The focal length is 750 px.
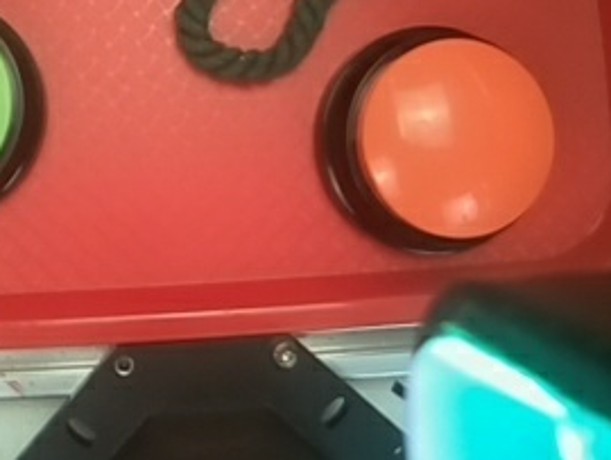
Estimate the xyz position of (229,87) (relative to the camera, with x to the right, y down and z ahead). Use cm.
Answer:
(-2.8, -5.4, 28.7)

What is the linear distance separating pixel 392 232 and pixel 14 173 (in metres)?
0.14

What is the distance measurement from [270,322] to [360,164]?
0.07m

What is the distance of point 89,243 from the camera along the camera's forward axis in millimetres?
279

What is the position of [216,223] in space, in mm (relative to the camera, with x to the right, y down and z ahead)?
(-33, -2, 289)

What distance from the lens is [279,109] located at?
0.957ft

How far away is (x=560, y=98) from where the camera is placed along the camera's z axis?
0.32 metres

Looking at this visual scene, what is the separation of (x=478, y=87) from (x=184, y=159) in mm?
109

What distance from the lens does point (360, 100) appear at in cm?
27.1

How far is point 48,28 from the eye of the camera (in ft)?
0.89

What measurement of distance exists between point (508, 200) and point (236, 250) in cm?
9.9

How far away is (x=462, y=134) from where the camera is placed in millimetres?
272

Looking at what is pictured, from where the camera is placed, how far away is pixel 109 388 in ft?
0.90

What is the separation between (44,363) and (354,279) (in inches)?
4.83

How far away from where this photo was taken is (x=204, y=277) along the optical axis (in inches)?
11.39

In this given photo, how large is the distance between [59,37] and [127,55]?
2.7 centimetres

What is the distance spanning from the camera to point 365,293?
0.964 ft

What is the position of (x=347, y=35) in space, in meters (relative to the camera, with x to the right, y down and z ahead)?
(0.018, -0.076, 0.296)
